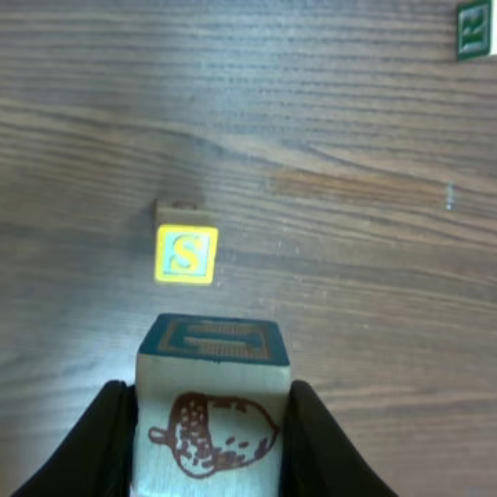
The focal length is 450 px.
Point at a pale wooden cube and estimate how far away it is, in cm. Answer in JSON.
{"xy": [213, 370], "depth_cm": 8.5}
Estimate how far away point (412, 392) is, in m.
0.34
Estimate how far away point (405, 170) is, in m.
0.29
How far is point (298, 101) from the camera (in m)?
0.27
